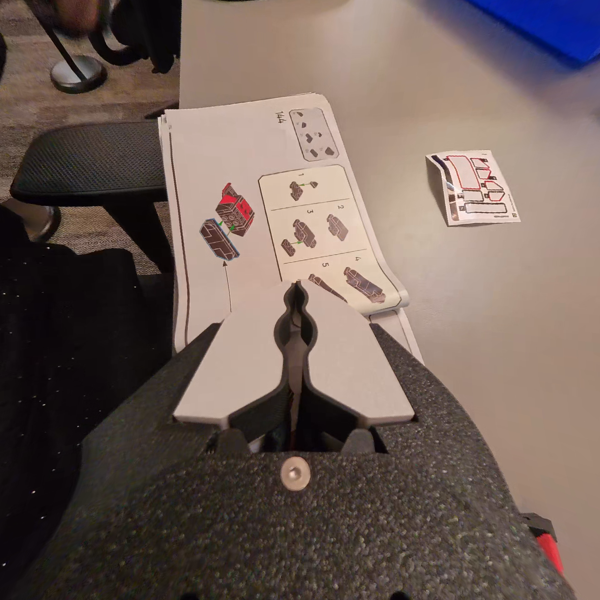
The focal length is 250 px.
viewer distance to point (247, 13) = 24.4 cm
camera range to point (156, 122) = 24.7 cm
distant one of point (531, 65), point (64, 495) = point (531, 65)
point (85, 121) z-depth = 116.0 cm
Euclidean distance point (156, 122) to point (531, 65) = 35.6 cm
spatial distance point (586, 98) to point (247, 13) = 31.8 cm
